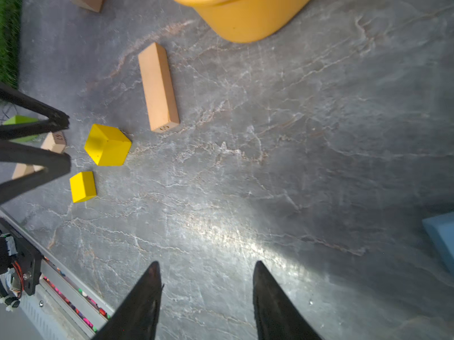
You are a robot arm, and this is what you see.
the smaller cube near column 83, row 186 width across:
3 cm
the smaller cube near column 83, row 186 camera distance:
23 cm
